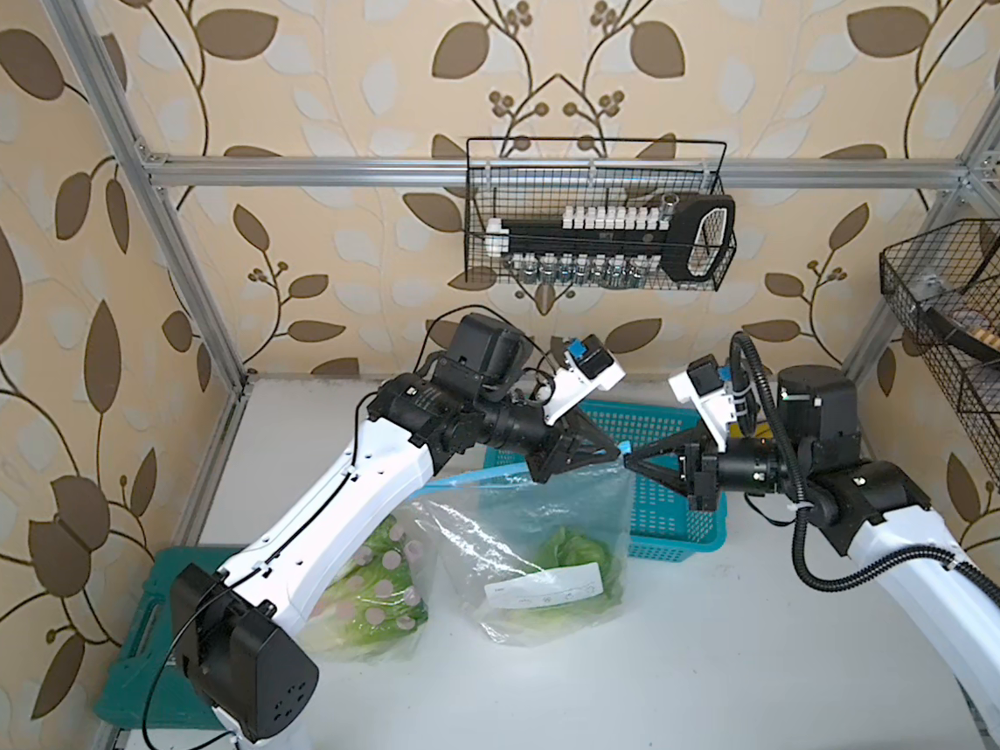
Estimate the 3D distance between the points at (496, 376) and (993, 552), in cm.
79.4
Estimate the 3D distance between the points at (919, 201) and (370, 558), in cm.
97.7
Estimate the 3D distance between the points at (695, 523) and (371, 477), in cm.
61.7
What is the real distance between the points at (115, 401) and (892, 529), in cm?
95.1
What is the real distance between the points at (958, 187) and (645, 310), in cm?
47.7
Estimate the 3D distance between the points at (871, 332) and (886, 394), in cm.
11.6
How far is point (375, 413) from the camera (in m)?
0.546
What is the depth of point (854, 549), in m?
0.545
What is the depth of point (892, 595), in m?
0.521
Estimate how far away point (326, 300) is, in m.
1.130
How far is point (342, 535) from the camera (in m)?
0.490
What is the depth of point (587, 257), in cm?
88.1
